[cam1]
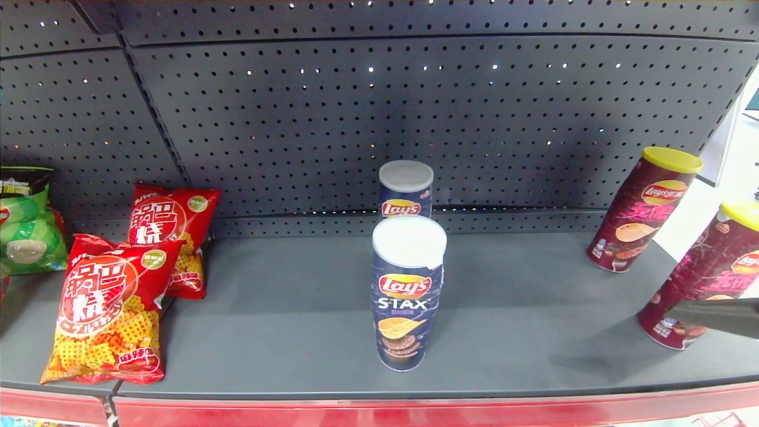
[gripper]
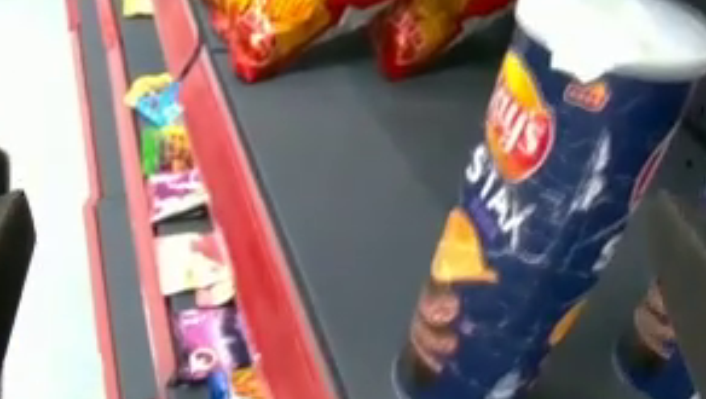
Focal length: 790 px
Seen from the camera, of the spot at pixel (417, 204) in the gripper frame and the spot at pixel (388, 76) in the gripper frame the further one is the spot at pixel (388, 76) in the gripper frame.
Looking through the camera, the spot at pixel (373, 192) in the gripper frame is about 22 inches away.
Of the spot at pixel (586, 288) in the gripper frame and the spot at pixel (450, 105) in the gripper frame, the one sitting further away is the spot at pixel (450, 105) in the gripper frame.
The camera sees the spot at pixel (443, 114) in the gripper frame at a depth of 25 inches.
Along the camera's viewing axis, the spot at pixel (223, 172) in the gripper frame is 22 inches out.
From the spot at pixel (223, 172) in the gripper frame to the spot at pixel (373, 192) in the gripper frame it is 4 inches.
